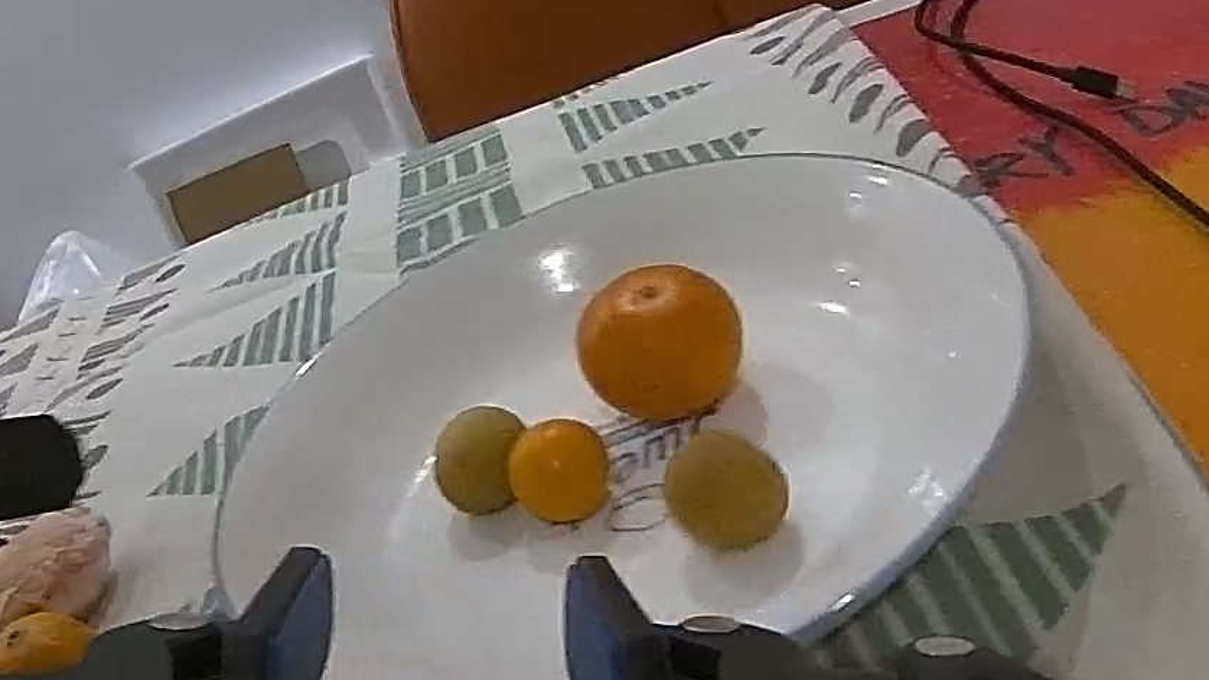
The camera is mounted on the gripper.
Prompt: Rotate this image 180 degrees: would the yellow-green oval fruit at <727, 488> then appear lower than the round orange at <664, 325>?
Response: No.

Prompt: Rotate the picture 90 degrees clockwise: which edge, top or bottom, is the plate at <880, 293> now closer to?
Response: Bottom.

